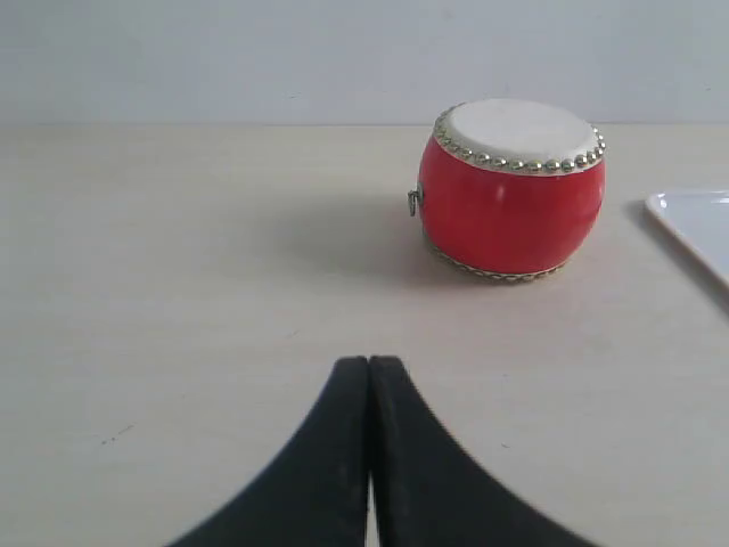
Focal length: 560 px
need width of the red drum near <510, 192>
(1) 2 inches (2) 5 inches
2
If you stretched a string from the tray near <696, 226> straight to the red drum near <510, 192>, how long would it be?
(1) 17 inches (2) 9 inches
2
